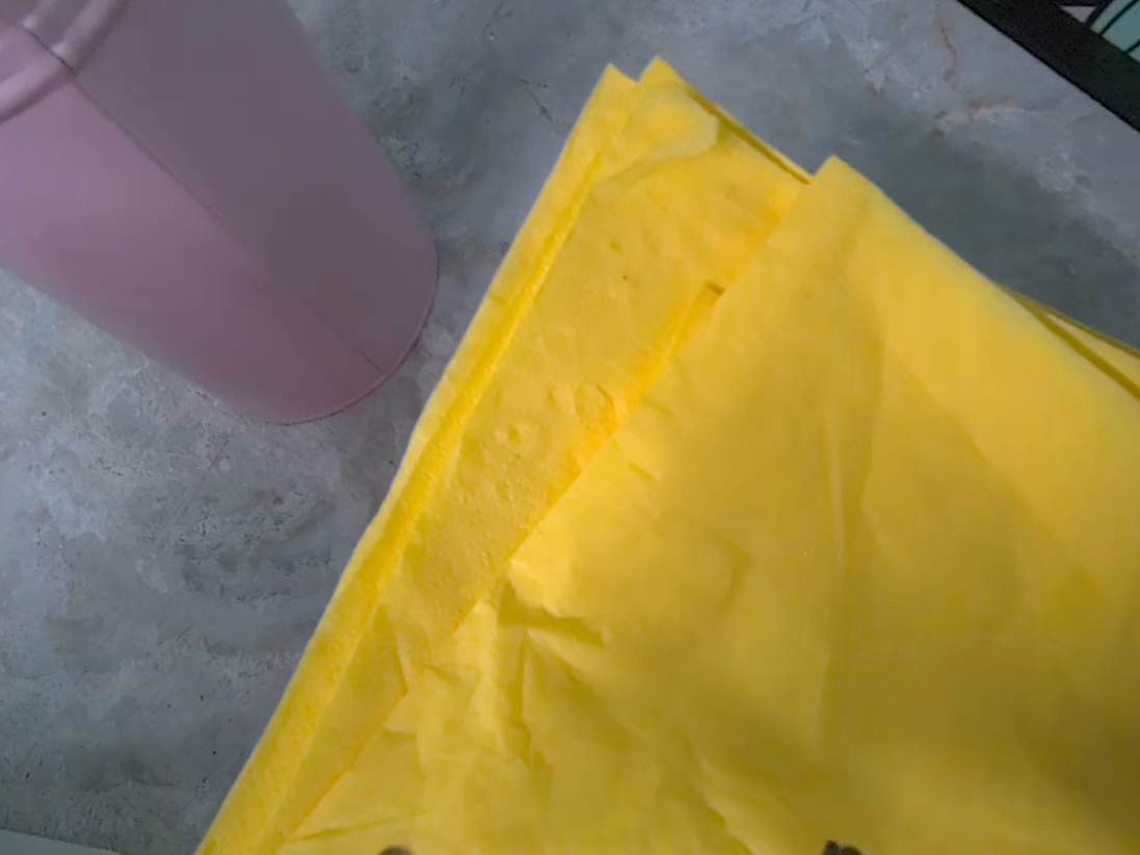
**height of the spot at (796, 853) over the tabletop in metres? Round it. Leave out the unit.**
0.07

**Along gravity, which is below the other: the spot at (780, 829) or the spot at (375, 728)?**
spot at (780, 829)

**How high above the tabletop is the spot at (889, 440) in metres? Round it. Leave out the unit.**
0.08

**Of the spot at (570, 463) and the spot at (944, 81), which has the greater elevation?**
spot at (570, 463)

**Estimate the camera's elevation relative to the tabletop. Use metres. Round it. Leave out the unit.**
0.22

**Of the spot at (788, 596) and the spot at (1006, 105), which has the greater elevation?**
spot at (788, 596)

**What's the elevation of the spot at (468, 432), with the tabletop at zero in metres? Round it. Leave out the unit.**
0.10

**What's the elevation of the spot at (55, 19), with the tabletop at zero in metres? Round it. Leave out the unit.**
0.14

